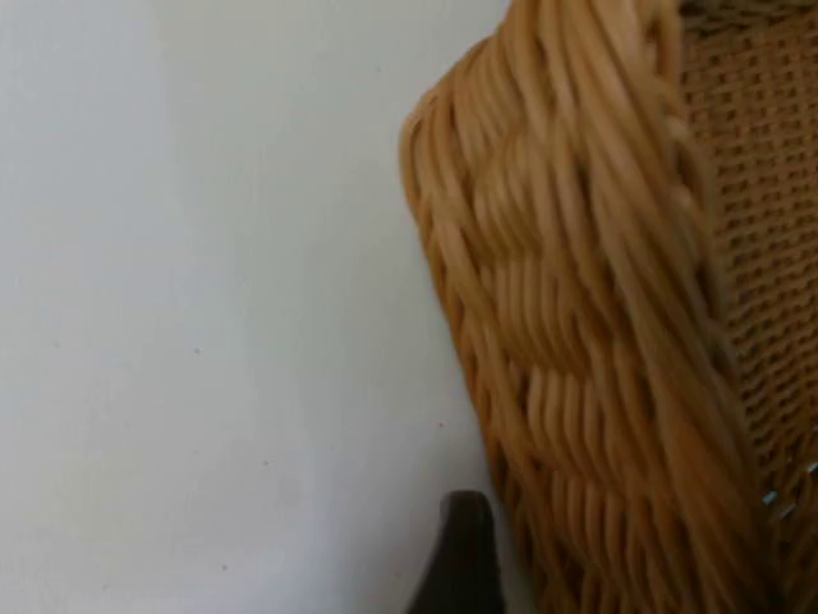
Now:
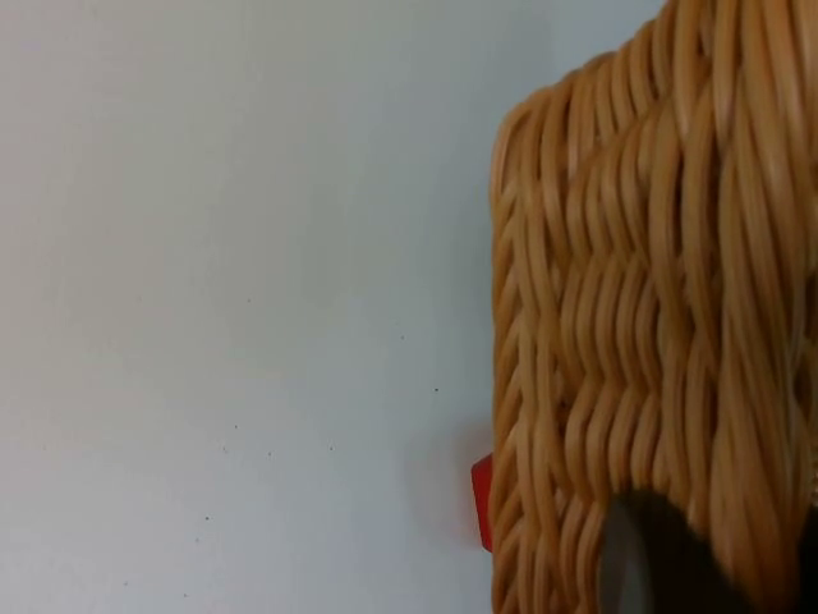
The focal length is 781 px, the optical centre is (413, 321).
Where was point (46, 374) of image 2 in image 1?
out of view
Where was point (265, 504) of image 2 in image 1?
out of view
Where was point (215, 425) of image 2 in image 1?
out of view
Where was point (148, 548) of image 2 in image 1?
out of view
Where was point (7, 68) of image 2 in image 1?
out of view
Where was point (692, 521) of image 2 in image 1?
on the gripper
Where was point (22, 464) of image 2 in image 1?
out of view
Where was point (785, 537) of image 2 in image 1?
on the gripper
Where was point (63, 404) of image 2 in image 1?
out of view
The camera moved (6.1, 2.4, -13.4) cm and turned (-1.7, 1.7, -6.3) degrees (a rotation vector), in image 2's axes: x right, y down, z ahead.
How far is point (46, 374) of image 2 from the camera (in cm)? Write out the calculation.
Match in image 1: out of view, so can't triangulate
Depth by eye ≈ 25.2 cm
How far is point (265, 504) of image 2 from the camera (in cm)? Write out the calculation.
Match in image 1: out of view, so can't triangulate
Depth by eye ≈ 31.2 cm
